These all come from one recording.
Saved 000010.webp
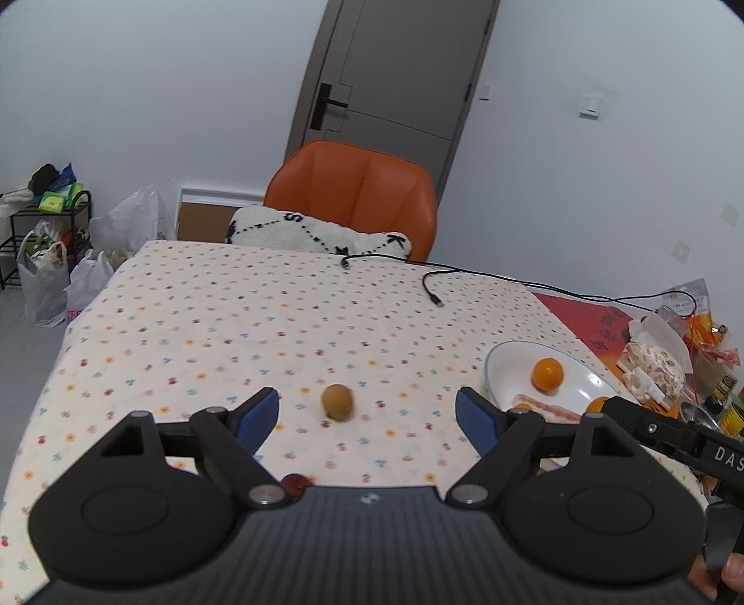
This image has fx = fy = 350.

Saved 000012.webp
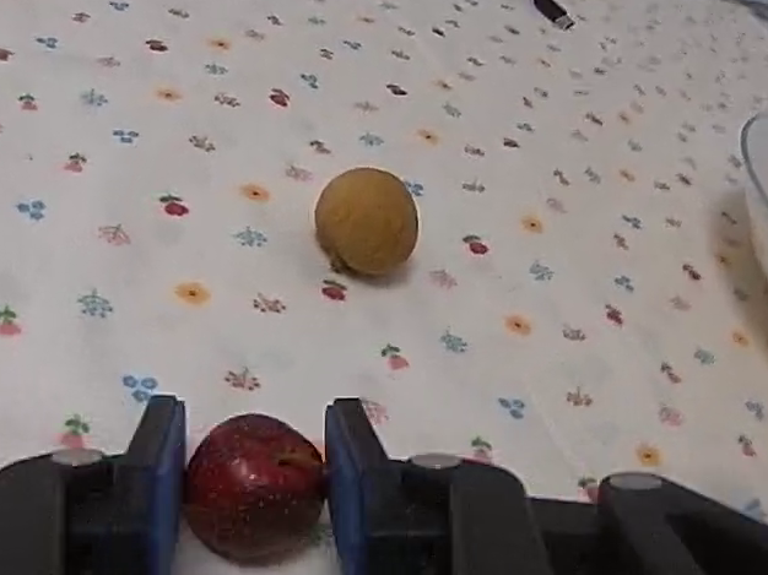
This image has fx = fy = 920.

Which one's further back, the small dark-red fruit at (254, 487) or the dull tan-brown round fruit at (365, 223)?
the dull tan-brown round fruit
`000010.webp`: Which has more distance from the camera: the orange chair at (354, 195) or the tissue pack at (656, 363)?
the orange chair
